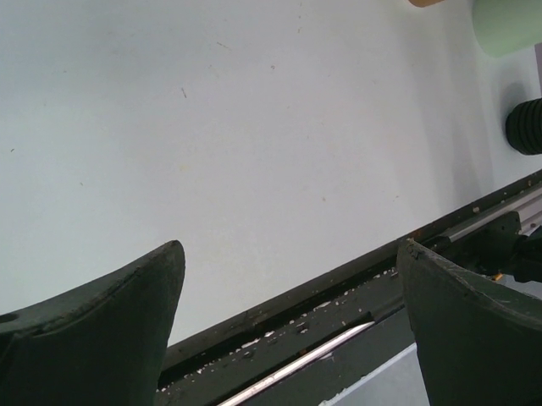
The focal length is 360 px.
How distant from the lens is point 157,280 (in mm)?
122

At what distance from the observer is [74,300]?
8.9cm

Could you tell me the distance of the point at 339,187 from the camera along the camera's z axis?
17.61 inches

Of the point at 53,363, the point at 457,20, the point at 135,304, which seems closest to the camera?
the point at 53,363

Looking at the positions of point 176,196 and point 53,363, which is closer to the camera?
point 53,363

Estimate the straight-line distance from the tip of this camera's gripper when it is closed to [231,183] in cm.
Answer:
24.9

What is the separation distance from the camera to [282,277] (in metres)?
0.419

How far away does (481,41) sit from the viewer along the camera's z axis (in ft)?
1.791

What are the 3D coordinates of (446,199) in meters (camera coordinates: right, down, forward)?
(0.264, -0.006, 0.530)

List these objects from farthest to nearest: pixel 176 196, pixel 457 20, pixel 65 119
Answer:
1. pixel 457 20
2. pixel 176 196
3. pixel 65 119

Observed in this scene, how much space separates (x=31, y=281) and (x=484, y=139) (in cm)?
62.2

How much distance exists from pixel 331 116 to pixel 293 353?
0.287m

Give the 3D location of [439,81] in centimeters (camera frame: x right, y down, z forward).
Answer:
(24.8, -17.8, 51.7)

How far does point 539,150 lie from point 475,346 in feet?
2.036

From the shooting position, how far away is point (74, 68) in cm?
32.8

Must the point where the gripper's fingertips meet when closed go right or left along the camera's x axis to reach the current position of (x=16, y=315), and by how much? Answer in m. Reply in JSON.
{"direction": "left", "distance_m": 0.063}

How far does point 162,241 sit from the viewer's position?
1.190 ft

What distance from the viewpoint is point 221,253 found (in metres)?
0.388

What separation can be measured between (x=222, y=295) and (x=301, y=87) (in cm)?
25.1

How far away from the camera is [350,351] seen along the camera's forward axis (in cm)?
45.5

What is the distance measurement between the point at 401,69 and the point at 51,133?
41.9 cm

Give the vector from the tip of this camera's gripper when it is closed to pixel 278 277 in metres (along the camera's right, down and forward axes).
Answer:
(0.001, 0.067, 0.267)

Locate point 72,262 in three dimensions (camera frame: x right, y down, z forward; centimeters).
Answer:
(-17.5, 5.3, 33.1)

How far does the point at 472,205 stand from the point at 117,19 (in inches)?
21.26

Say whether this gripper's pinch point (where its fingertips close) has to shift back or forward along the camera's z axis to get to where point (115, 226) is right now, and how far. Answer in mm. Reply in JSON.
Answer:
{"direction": "forward", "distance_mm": 196}

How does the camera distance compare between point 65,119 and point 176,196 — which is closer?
point 65,119

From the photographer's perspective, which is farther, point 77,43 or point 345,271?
point 345,271
